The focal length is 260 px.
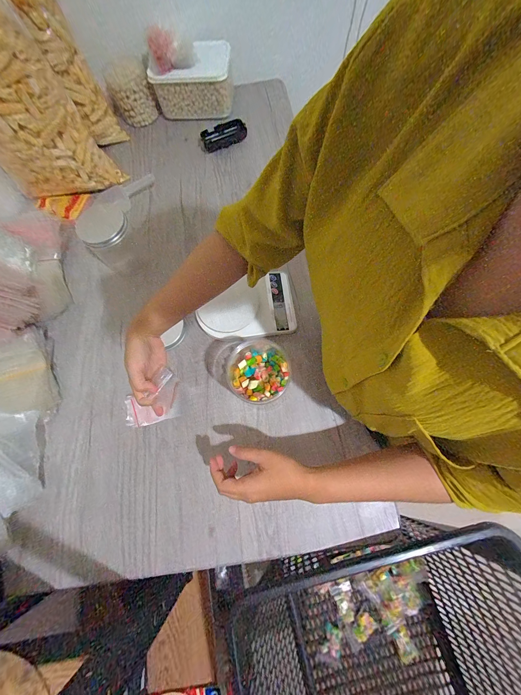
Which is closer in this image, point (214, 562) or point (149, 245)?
point (214, 562)

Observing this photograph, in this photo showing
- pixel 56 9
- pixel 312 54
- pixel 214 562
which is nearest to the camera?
pixel 214 562

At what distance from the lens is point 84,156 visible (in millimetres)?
552

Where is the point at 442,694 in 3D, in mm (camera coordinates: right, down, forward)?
(382, 728, 545)

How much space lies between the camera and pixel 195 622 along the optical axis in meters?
0.627

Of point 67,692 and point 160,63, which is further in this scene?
point 160,63

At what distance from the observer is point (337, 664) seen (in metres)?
0.569

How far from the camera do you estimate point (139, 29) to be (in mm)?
518

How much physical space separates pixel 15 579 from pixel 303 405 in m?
0.508

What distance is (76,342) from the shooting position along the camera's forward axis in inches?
20.23

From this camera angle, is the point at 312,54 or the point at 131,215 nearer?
the point at 131,215

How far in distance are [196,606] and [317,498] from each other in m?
0.604

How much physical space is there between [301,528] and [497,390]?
355mm

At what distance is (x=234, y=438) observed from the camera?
0.444m

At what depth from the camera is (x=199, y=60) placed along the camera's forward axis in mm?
585

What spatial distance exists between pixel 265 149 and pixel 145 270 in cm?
43.2

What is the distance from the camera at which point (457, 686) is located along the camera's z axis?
54.6 centimetres

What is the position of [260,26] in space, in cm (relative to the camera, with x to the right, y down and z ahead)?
(0.0, -78.0, 63.0)

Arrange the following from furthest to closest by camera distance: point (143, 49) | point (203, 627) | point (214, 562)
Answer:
1. point (203, 627)
2. point (143, 49)
3. point (214, 562)

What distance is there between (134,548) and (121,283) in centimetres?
48.8

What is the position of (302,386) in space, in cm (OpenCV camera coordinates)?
(7.6, 7.1, 46.8)

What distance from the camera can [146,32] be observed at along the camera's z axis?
20.73 inches

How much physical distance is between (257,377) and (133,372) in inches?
6.98
